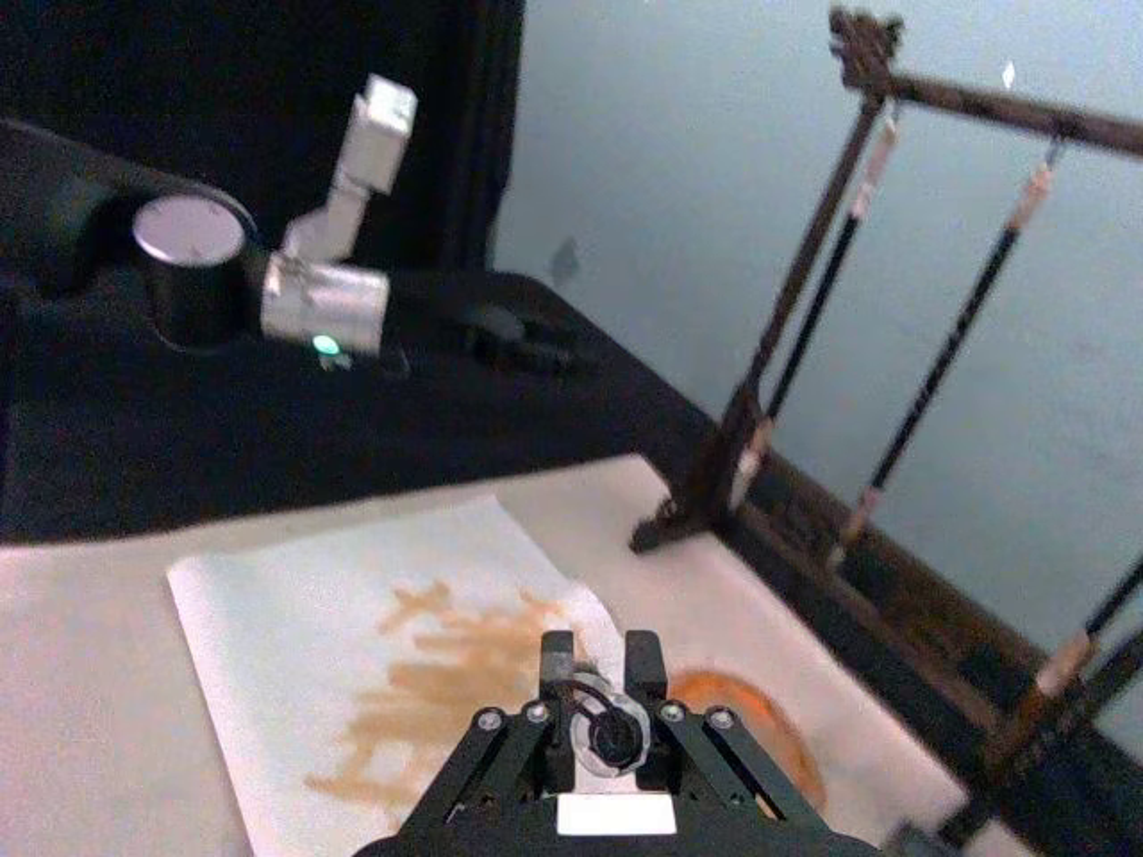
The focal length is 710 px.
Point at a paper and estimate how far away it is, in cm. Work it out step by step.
Position in the image: (350, 647)
Edges: (215, 724), (599, 601)
Size in the image = sqrt((599 - 215)^2 + (724 - 601)^2) = 403 px
True size: about 22.5 cm
Depth = focal length * true size / size in the image = 710 * 22.5 / 403 = 39.6 cm
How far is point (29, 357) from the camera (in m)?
0.583
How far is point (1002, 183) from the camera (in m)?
0.485
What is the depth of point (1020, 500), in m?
0.500
